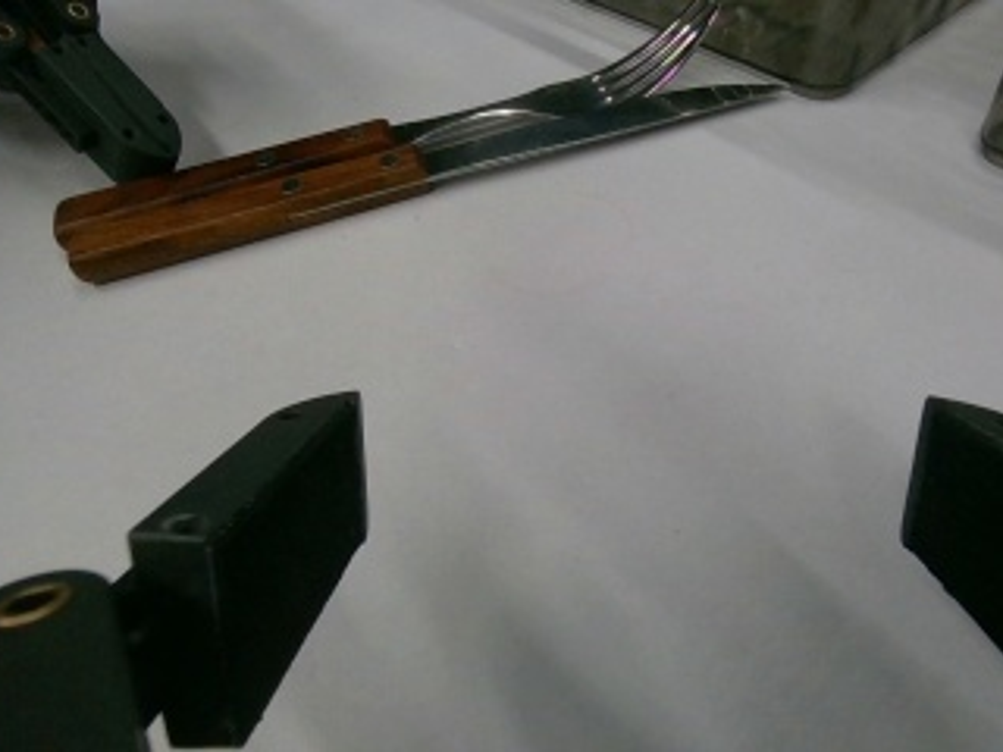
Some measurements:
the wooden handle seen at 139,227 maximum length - 10 cm
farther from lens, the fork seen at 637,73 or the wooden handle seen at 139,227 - the fork
